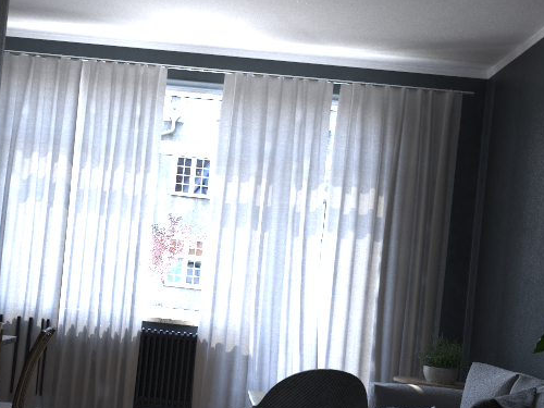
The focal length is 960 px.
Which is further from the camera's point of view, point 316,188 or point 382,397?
point 316,188

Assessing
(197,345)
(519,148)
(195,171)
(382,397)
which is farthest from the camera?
(195,171)

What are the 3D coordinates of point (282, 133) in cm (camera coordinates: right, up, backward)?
(7, 54, -753)

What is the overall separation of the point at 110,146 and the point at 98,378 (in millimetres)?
1785

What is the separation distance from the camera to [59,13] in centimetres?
708

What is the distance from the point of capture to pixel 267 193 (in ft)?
24.4

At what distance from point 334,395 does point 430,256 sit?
368 centimetres

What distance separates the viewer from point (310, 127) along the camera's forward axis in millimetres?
7570

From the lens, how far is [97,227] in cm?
736

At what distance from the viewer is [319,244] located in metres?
7.46

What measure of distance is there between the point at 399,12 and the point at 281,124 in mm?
1443

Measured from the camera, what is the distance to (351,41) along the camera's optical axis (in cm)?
726

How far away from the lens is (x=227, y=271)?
7.41 meters

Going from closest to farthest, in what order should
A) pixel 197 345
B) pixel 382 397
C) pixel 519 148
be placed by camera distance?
pixel 382 397
pixel 519 148
pixel 197 345

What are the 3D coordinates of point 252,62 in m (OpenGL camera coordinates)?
(-0.16, 1.11, -7.74)

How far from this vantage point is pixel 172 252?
7.54m

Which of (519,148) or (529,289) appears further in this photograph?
(519,148)

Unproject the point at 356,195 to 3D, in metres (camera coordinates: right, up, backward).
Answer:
(0.64, 0.06, -7.52)

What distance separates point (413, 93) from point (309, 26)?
1.13 meters

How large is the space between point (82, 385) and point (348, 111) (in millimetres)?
2942

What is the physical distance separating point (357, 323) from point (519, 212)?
59.8 inches

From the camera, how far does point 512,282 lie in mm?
6613

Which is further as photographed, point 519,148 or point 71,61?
point 71,61
